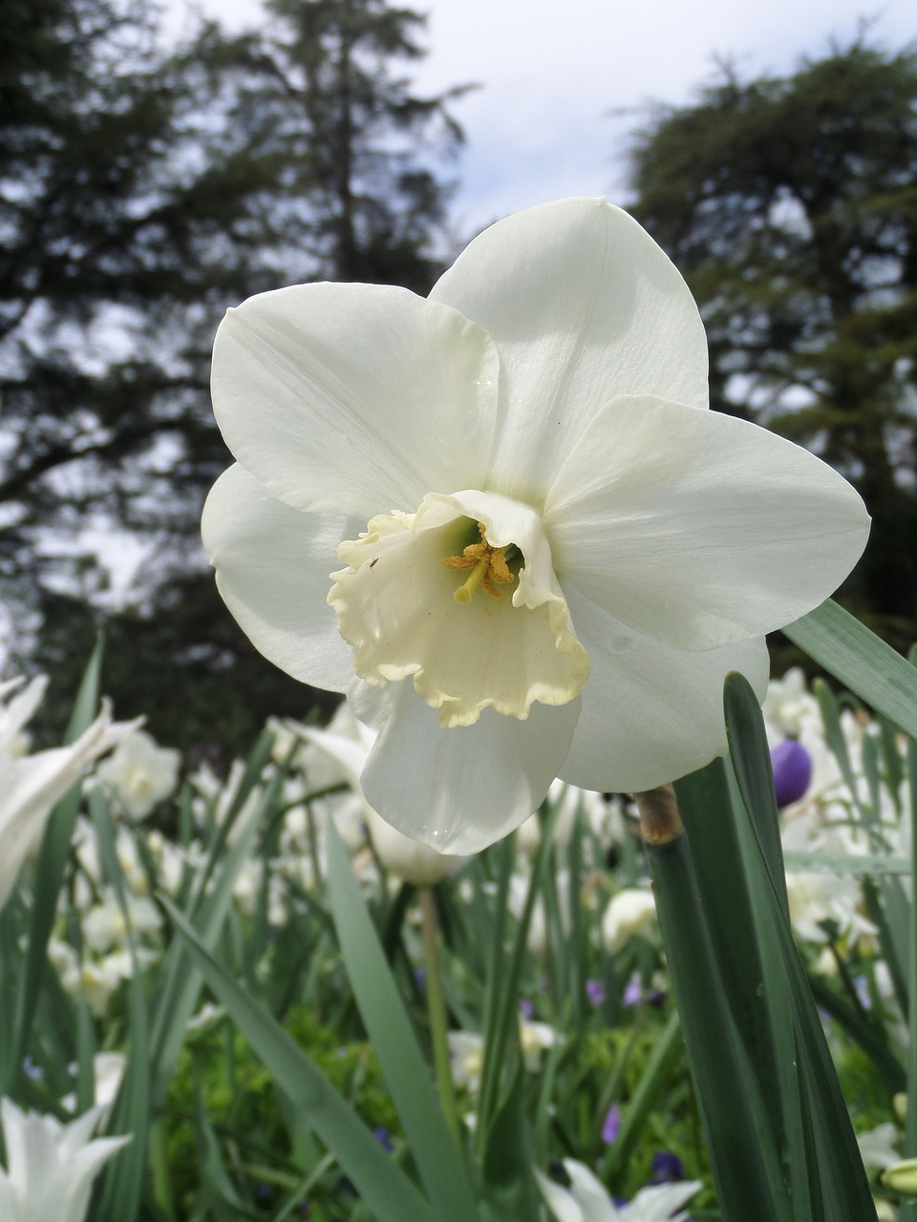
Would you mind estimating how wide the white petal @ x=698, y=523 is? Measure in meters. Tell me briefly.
Something like 0.038 m.
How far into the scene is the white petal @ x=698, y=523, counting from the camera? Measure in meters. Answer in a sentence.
The white petal @ x=698, y=523 sits about 0.253 m away.
